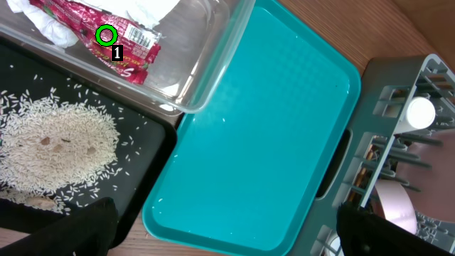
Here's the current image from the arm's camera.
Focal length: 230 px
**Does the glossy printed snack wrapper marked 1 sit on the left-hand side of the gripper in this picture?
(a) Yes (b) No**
a

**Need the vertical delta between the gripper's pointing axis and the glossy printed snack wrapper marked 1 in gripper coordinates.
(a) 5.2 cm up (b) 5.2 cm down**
a

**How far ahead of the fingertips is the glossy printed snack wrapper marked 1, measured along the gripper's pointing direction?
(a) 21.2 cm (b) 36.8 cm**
a

